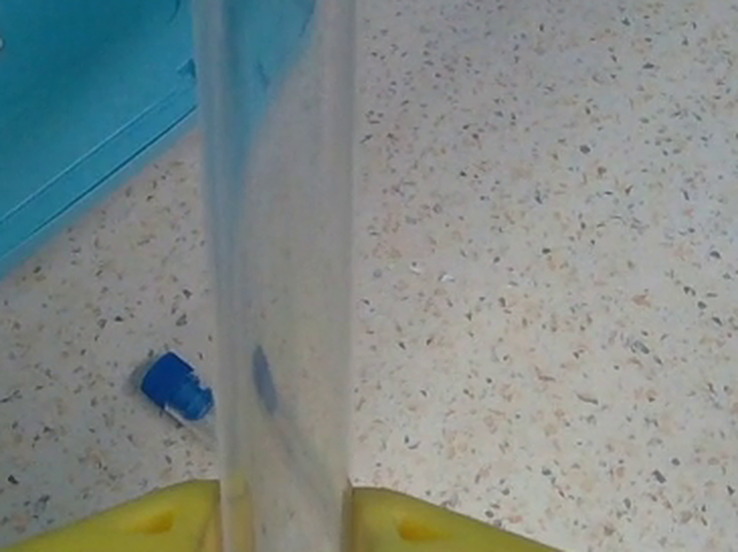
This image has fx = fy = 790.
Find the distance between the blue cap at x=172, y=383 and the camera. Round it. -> 9 inches
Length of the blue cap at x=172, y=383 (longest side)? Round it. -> 1 inch
